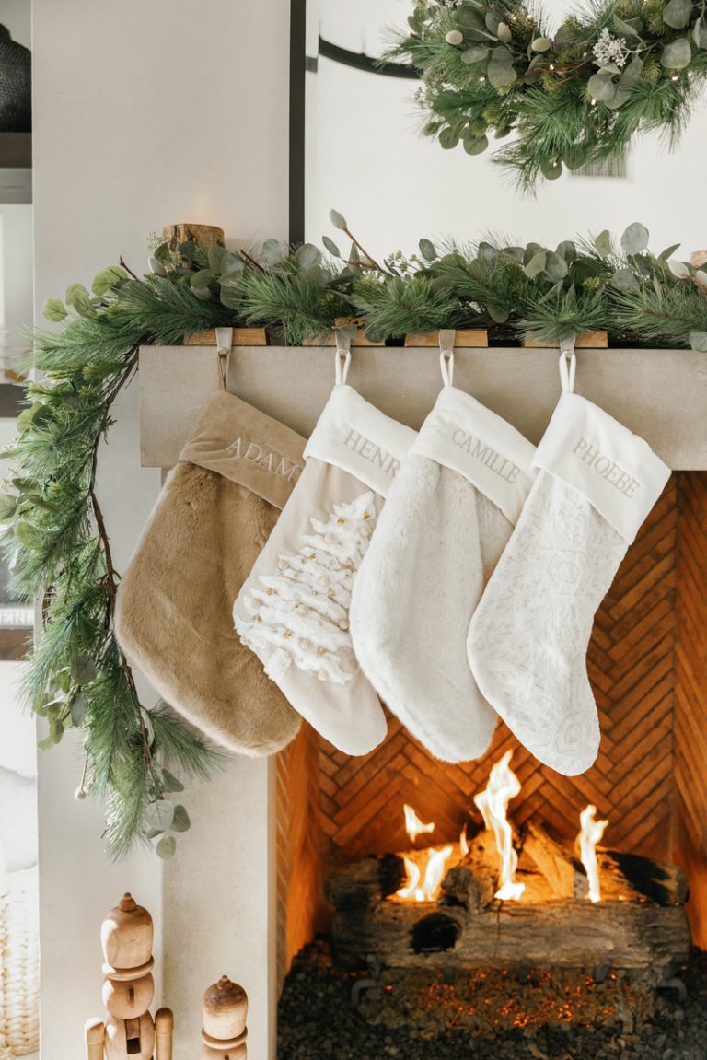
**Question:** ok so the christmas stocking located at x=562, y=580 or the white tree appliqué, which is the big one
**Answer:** The christmas stocking

